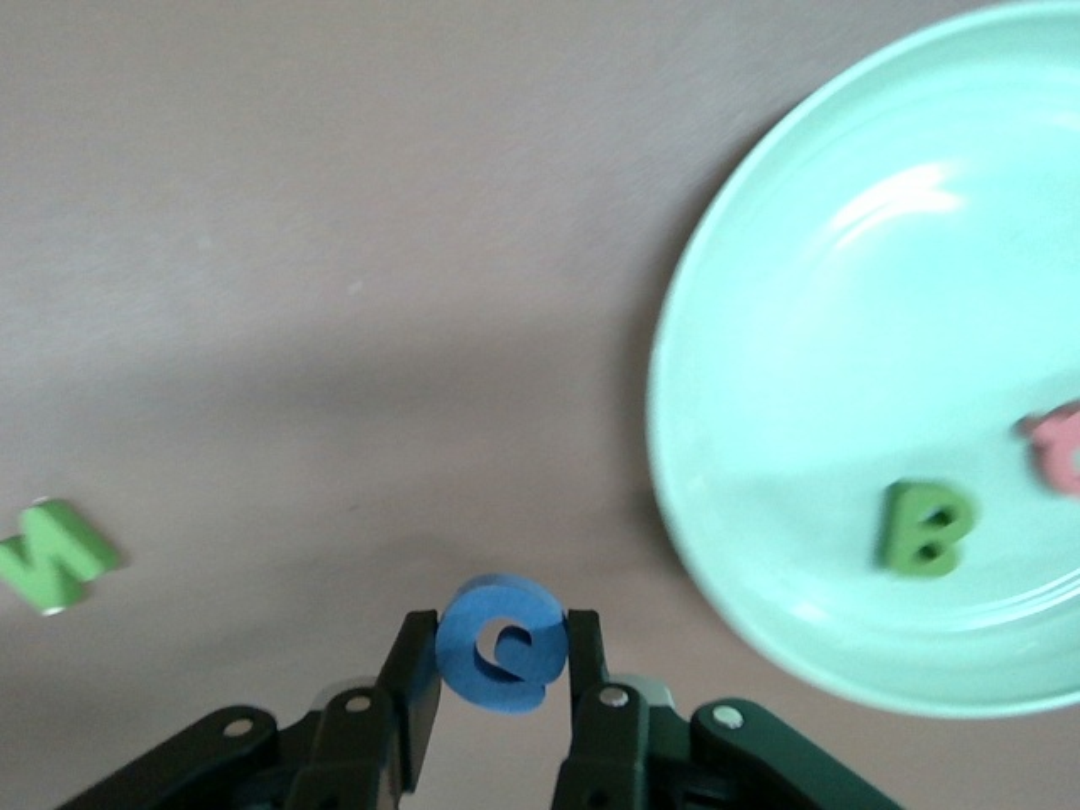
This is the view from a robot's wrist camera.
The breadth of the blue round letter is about 3.0 centimetres.
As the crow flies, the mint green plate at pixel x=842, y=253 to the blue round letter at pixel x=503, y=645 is 14.7 centimetres.
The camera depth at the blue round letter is 14.9 centimetres.
